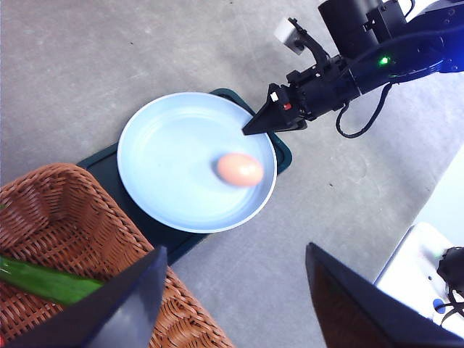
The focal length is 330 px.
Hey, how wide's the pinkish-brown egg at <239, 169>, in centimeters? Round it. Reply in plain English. The width across the pinkish-brown egg at <239, 169> works out to 6 cm.
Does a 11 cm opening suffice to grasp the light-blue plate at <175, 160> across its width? no
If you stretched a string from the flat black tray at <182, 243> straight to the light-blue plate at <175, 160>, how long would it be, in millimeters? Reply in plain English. The direct distance between the flat black tray at <182, 243> and the light-blue plate at <175, 160> works out to 112 mm.
